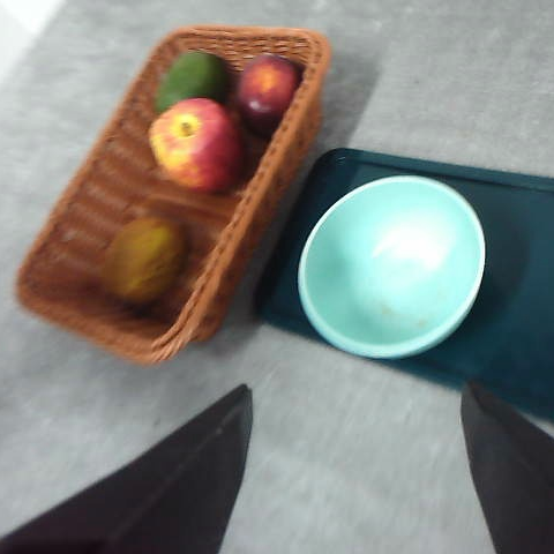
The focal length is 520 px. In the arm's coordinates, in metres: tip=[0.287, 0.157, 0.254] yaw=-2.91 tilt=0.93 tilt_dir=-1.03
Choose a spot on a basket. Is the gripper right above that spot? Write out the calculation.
Basket: at (118, 187)
Going straight down, the gripper lands at: (499, 497)
Gap right in the picture ≈ -0.296 m
Gap up in the picture ≈ 0.263 m
Picture right, in the arm's axes = (cos(yaw), sin(yaw)) = (cos(-2.91), sin(-2.91)) = (-0.973, -0.230)
Picture up, in the arm's axes = (-sin(yaw), cos(yaw)) = (0.230, -0.973)
Move = gap right × picture right + gap up × picture up = -0.296 × (-0.973, -0.230) + 0.263 × (0.230, -0.973) = (0.348, -0.188) m
New position = tip + move = (0.287, 0.157) + (0.348, -0.188) = (0.635, -0.031) m
Distance to move = √(0.348² + (-0.188)²) = 0.396 m
Lined up (within 0.02 m)? 0.396 ≥ 0.02, so no
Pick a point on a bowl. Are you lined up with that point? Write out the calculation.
Bowl: at (392, 260)
Going straight down, the gripper lands at: (499, 497)
Gap right in the picture ≈ -0.053 m
Gap up in the picture ≈ 0.162 m
Picture right, in the arm's axes = (cos(yaw), sin(yaw)) = (cos(-2.91), sin(-2.91)) = (-0.973, -0.230)
Picture up, in the arm's axes = (-sin(yaw), cos(yaw)) = (0.230, -0.973)
Move = gap right × picture right + gap up × picture up = -0.053 × (-0.973, -0.230) + 0.162 × (0.230, -0.973) = (0.089, -0.145) m
New position = tip + move = (0.287, 0.157) + (0.089, -0.145) = (0.376, 0.012) m
Distance to move = √(0.089² + (-0.145)²) = 0.170 m
Lined up (within 0.02 m)? 0.170 ≥ 0.02, so no
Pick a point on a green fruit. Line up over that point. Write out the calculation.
Green fruit: at (197, 74)
Going straight down, the gripper lands at: (499, 497)
Gap right in the picture ≈ -0.199 m
Gap up in the picture ≈ 0.336 m
Picture right, in the arm's axes = (cos(yaw), sin(yaw)) = (cos(-2.91), sin(-2.91)) = (-0.973, -0.230)
Picture up, in the arm's axes = (-sin(yaw), cos(yaw)) = (0.230, -0.973)
Move = gap right × picture right + gap up × picture up = -0.199 × (-0.973, -0.230) + 0.336 × (0.230, -0.973) = (0.271, -0.281) m
New position = tip + move = (0.287, 0.157) + (0.271, -0.281) = (0.558, -0.124) m
Distance to move = √(0.271² + (-0.281)²) = 0.390 m
Lined up before the move (within 0.02 m)? 0.390 ≥ 0.02, so no
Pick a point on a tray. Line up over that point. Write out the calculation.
Tray: at (548, 335)
Going straight down, the gripper lands at: (499, 497)
Gap right in the picture ≈ 0.043 m
Gap up in the picture ≈ 0.093 m
Picture right, in the arm's axes = (cos(yaw), sin(yaw)) = (cos(-2.91), sin(-2.91)) = (-0.973, -0.230)
Picture up, in the arm's axes = (-sin(yaw), cos(yaw)) = (0.230, -0.973)
Move = gap right × picture right + gap up × picture up = 0.043 × (-0.973, -0.230) + 0.093 × (0.230, -0.973) = (-0.020, -0.100) m
New position = tip + move = (0.287, 0.157) + (-0.020, -0.100) = (0.267, 0.057) m
Distance to move = √((-0.020)² + (-0.100)²) = 0.102 m
Lined up before the move (within 0.02 m)? 0.102 ≥ 0.02, so no
